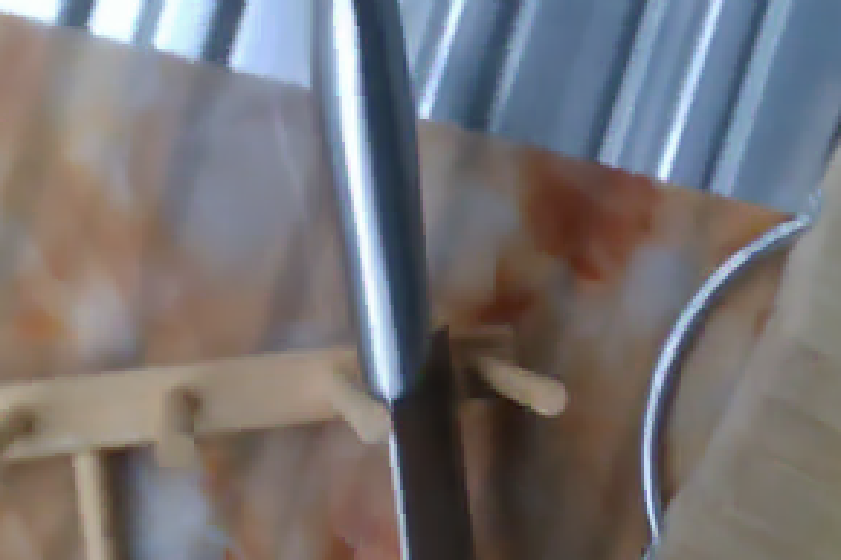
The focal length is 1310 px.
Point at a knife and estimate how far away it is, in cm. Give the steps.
Location: (361, 68)
Edge pixels: (351, 301), (429, 290)
Apparent size = √((429 - 351)² + (301 - 290)²) = 79 px
Actual size ≈ 1.9 cm
Depth = focal length × actual size / apparent size = 1310 × 1.9 / 79 = 31.5 cm
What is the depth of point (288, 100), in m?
0.389
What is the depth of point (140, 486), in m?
0.387
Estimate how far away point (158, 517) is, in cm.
38.9
